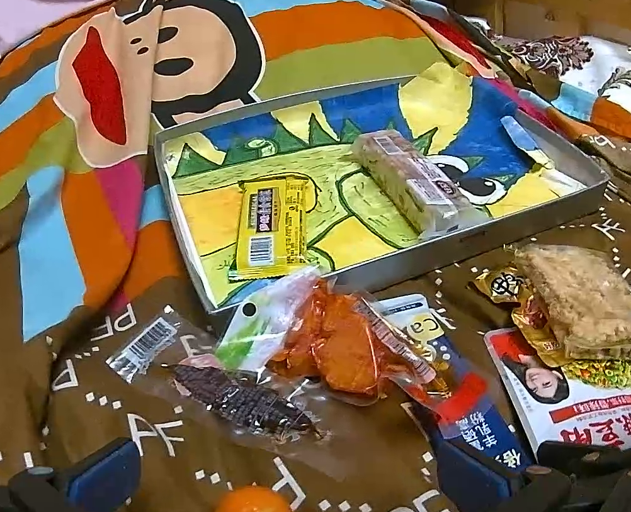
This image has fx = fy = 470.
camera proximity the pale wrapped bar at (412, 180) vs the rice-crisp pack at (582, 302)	the rice-crisp pack
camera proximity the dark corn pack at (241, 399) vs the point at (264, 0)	the dark corn pack at (241, 399)
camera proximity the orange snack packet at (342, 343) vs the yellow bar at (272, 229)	the orange snack packet
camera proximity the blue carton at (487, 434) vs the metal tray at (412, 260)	the blue carton
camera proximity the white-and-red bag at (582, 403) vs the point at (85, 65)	the white-and-red bag at (582, 403)
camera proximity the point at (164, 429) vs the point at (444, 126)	the point at (164, 429)
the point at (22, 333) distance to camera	23.1 cm
